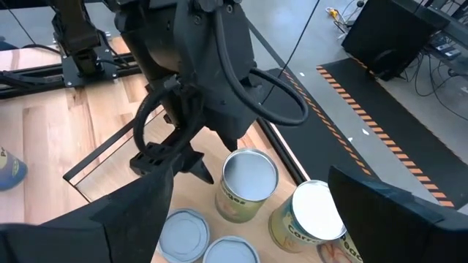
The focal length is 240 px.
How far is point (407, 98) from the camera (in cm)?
214.6
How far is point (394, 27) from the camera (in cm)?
197.4
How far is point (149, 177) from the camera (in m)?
0.090
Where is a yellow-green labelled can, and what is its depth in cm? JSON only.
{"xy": [249, 181], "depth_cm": 27.7}
